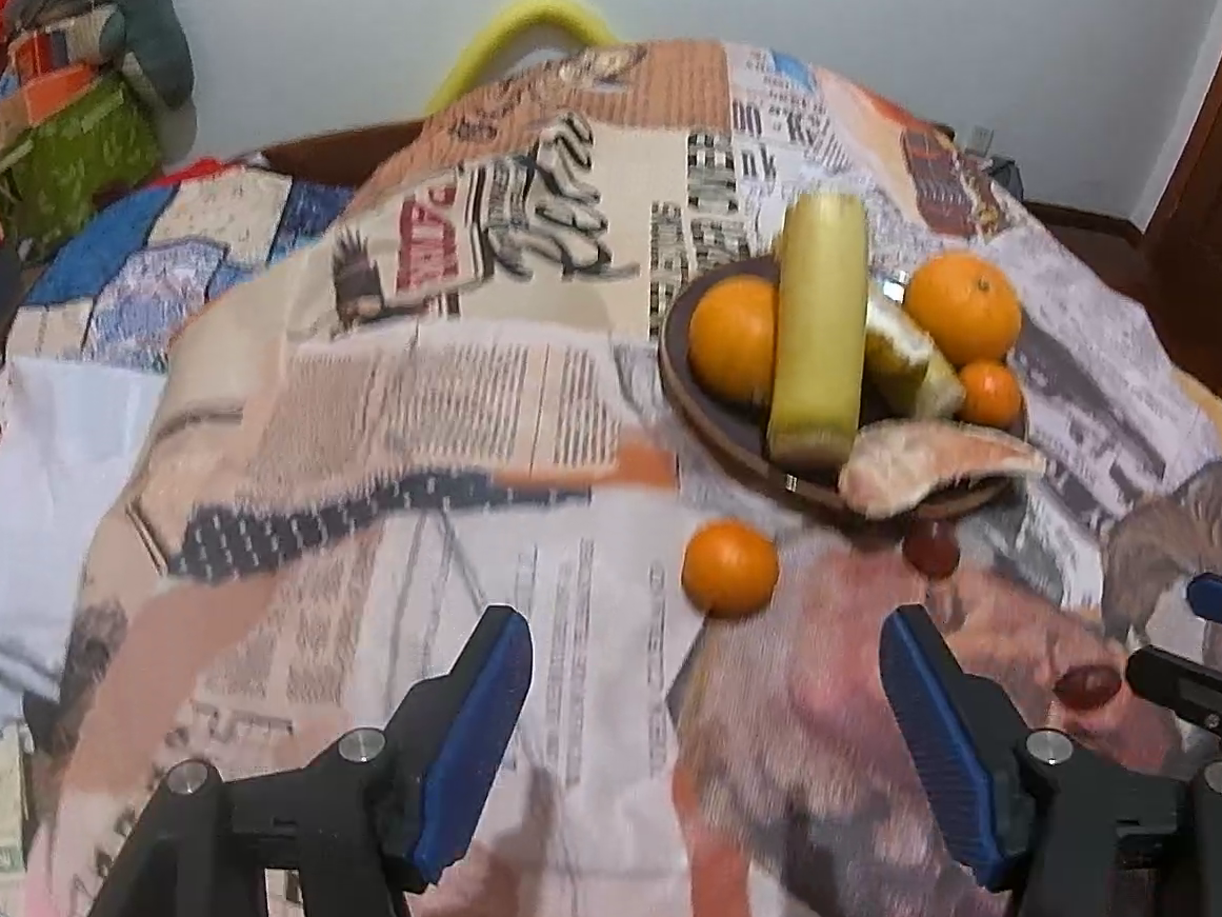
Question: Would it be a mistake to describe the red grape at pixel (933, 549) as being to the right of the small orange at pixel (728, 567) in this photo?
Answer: no

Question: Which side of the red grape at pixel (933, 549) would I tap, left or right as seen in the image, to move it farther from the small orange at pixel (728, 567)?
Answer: left

